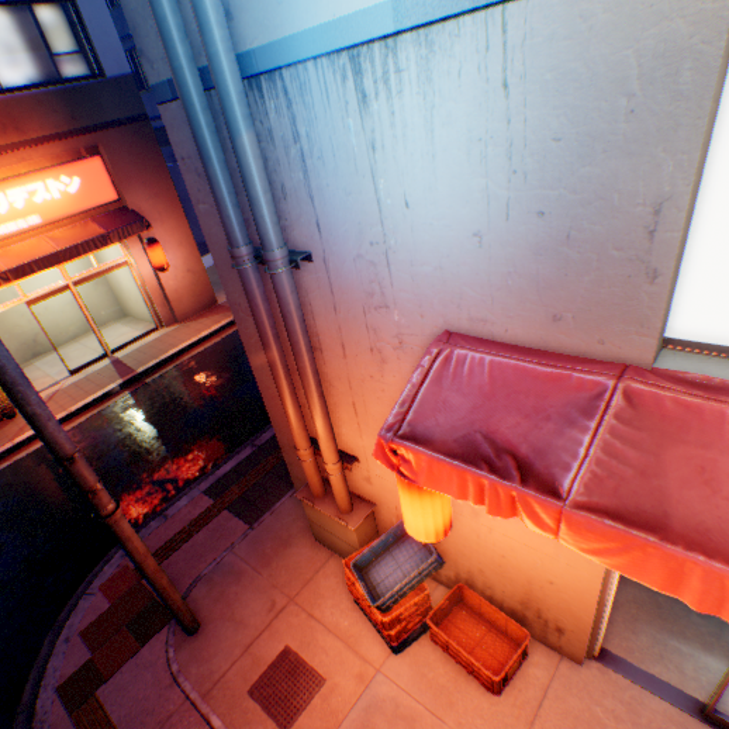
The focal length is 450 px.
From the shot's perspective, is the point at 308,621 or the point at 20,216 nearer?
the point at 308,621

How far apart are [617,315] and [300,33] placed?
8.92 ft

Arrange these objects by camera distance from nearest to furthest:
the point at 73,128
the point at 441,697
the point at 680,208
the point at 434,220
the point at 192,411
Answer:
the point at 680,208, the point at 434,220, the point at 441,697, the point at 192,411, the point at 73,128

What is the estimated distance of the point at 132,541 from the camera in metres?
4.63

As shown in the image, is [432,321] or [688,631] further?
[688,631]

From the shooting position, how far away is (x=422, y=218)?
10.7ft

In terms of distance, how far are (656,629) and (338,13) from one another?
6392mm

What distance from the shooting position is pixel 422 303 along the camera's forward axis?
3621 mm

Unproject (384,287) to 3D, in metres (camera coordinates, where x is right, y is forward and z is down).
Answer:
(0.16, 3.79, -0.62)

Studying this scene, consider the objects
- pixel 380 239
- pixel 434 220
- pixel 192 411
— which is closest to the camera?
pixel 434 220

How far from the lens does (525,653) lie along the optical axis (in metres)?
4.85

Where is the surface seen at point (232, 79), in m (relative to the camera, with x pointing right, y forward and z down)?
(-0.94, 3.30, -2.01)

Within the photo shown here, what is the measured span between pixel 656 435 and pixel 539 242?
1.28 meters

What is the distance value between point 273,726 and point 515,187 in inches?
220

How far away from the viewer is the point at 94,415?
11145 millimetres

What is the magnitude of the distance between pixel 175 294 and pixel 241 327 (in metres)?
10.2

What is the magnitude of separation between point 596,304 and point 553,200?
66cm

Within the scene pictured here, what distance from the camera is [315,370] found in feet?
15.1

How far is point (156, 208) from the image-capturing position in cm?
1354

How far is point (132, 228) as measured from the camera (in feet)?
41.1

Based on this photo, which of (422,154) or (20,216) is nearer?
(422,154)

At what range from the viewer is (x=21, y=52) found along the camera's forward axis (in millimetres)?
10943

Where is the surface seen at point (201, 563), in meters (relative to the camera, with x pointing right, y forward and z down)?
(-2.49, 6.52, 3.05)
